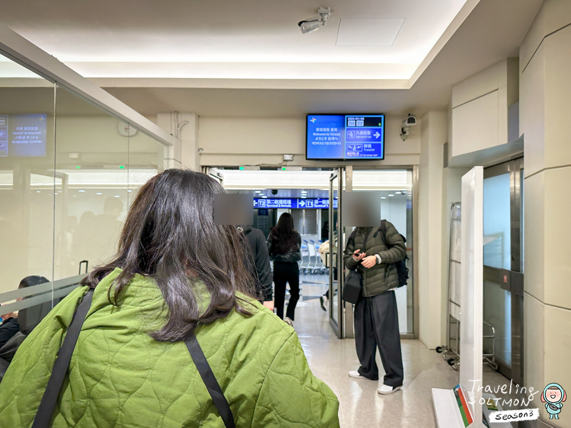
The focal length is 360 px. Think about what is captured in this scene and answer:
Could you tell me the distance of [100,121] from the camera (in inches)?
98.9

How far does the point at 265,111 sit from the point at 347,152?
106cm

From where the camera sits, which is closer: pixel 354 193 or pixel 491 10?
pixel 491 10

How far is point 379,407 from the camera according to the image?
2672 millimetres

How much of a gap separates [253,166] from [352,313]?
6.98 ft

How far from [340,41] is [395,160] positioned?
167 cm

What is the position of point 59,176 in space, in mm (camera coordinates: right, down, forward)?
(-1284, -211, 2039)

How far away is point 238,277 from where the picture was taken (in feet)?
2.73

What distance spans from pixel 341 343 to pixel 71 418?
3.79 metres

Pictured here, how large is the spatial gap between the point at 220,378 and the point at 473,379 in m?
1.97

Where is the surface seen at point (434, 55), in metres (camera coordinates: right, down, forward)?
(1.17, -1.24, 2.81)

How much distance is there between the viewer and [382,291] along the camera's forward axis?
2.90 metres

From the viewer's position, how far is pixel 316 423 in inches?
26.5

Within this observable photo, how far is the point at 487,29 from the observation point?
93.9 inches

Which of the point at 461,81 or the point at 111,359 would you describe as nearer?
the point at 111,359

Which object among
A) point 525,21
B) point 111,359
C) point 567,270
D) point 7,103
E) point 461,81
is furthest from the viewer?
point 461,81

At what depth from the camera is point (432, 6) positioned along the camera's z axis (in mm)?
2588

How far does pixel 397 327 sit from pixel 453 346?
4.27ft

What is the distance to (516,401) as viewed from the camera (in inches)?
89.7

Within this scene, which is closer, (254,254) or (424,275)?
(254,254)

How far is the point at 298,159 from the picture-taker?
4.35 metres

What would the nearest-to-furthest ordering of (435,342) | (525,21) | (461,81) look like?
(525,21) < (461,81) < (435,342)

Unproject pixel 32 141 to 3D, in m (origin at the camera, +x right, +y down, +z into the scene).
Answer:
(-1.27, -0.36, 1.80)
